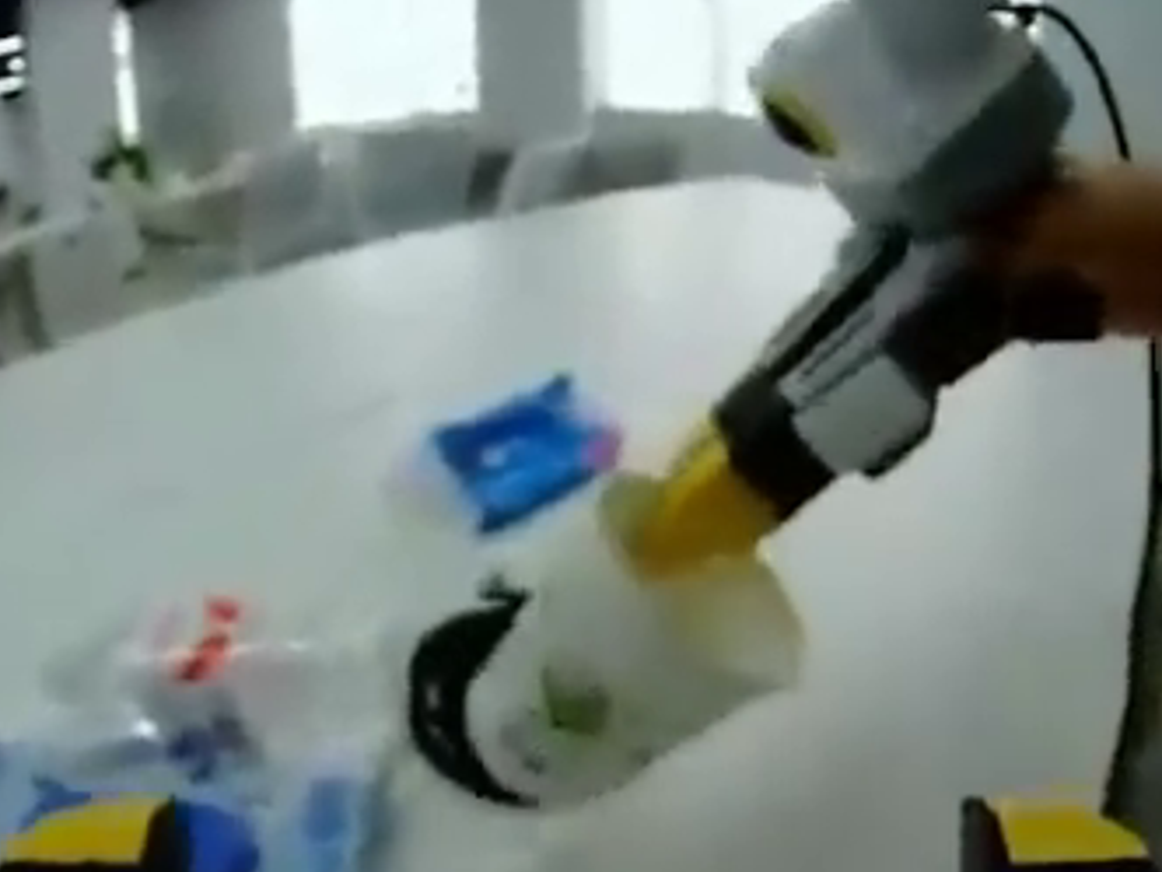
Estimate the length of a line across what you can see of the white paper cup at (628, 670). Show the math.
Actual size ~ 6.0 cm
Endpoints: (529, 596), (703, 727)
Apparent size = sqrt((703 - 529)**2 + (727 - 596)**2) = 218 px
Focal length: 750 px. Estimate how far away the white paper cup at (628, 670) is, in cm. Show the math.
Distance = focal length * actual size / apparent size = 750 * 6.0 / 218 = 20.6 cm
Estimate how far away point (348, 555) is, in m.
0.411
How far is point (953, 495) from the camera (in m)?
0.448
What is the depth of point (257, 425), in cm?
57.2
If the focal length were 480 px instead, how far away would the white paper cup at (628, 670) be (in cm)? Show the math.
Distance = focal length * actual size / apparent size = 480 * 6.0 / 218 = 13.2 cm
